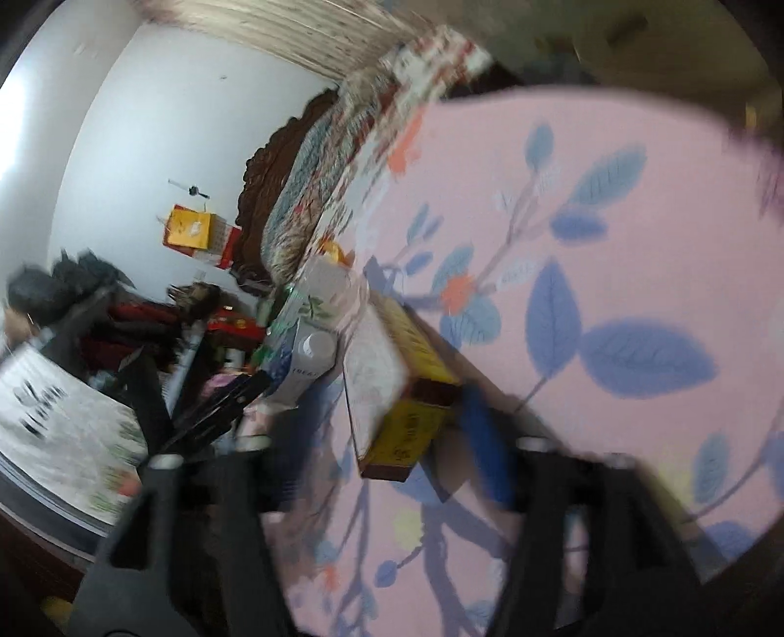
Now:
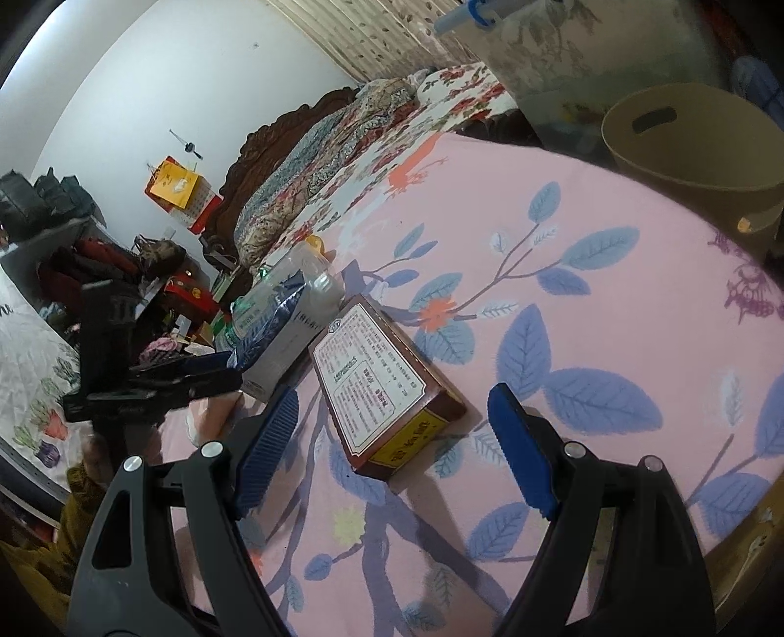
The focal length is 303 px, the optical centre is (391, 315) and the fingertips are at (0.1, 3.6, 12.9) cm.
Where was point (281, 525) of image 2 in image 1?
[350, 535]
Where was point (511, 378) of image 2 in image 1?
[544, 348]
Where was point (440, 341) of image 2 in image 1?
[466, 322]
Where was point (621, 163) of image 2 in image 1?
[606, 80]
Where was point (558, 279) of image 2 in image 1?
[572, 224]
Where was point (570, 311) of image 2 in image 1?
[592, 259]
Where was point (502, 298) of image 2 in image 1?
[518, 260]
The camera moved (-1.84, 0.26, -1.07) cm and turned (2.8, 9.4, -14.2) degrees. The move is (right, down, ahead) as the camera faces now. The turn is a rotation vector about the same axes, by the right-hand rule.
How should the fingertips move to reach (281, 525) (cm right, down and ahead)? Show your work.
In image 1: (350, 535)
Lens distortion: too large to triangulate
Depth ≈ 16.6 cm
Right of the camera ≈ -7.8 cm
Down from the camera ≈ 14.9 cm
Offset = (right, down, depth) - fingertips = (-7.8, 14.9, 16.6) - (0.1, 3.6, 12.9) = (-7.9, 11.3, 3.7) cm
Would the fingertips close on that exact spot? no
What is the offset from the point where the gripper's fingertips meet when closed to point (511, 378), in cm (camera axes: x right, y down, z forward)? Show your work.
In image 1: (544, 348)
Lens distortion: small
With the camera's turn undone = (544, 348) rotated by (-2.8, -9.4, 14.2) degrees = (474, 389)
Disparity in x = 474 - 511 = -37 px
Pixels from centre = 474 - 391 = 83 px
Depth = (focal length * move right - pixels from centre * move ahead) / disparity = (303 * (-1.84) - 83 * (-1.07)) / (-37) = (-557.52 - (-88.81)) / (-37) = -468.71 / (-37) = 12.7 cm
Right of the camera ≈ 5.4 cm
Down from the camera ≈ 2.8 cm
Offset = (right, down, depth) - fingertips = (5.4, 2.8, 12.7) - (0.1, 3.6, 12.9) = (5.3, -0.8, -0.2) cm
Would the fingertips close on that exact spot? no
